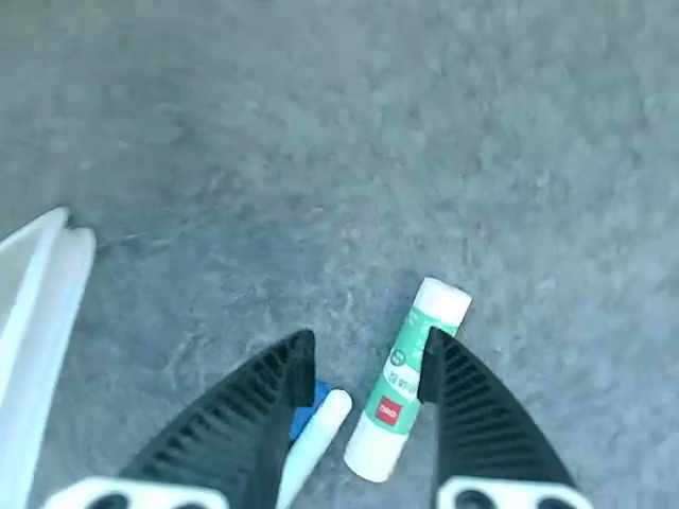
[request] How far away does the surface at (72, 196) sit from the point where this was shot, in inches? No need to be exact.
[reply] 10 inches.
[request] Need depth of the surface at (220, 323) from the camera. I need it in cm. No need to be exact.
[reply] 22 centimeters.
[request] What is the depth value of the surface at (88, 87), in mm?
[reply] 247 millimeters.
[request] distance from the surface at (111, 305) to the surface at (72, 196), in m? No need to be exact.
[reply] 0.06 meters.
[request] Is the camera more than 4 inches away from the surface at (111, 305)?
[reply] Yes.
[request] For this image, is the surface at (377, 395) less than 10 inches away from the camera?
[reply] Yes.
